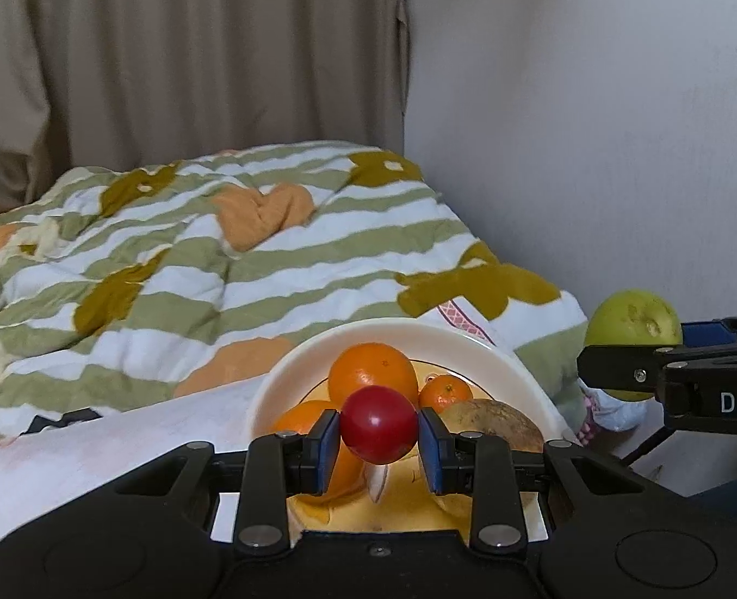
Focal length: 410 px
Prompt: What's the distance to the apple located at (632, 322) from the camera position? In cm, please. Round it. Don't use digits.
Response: fifteen centimetres

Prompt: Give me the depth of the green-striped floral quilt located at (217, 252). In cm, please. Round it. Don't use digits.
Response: sixty-nine centimetres

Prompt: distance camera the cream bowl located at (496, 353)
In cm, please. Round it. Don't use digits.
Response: twenty-nine centimetres

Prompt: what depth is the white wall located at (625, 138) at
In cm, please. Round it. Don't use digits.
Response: fifty-six centimetres

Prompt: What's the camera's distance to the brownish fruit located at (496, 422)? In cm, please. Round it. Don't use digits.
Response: twenty centimetres

